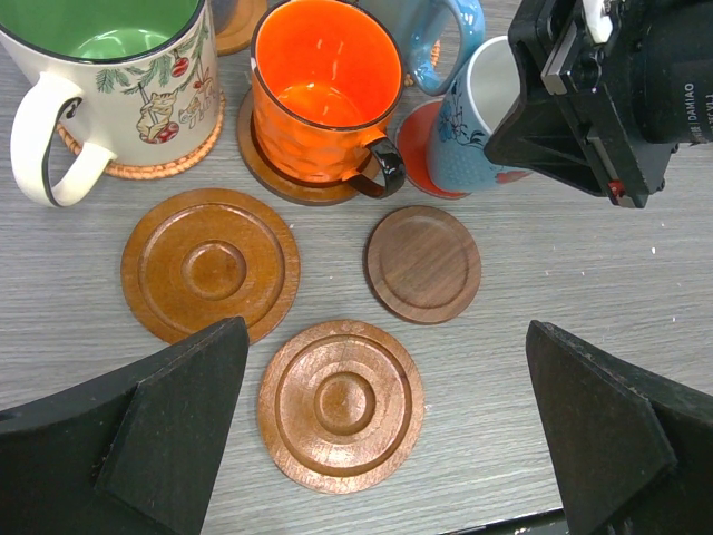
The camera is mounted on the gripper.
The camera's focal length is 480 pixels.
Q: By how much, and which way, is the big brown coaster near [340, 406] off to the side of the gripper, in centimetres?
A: 3 left
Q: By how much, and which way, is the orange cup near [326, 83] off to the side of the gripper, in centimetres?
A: 4 left
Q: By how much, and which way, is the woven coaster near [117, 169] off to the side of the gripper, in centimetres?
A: 18 left
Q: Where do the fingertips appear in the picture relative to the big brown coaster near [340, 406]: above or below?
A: above
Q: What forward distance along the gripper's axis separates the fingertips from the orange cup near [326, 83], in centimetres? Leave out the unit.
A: 24
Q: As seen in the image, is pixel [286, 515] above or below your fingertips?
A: below
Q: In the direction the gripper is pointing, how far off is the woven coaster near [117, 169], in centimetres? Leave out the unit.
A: 17
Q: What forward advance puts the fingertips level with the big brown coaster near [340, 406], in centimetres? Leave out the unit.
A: 5
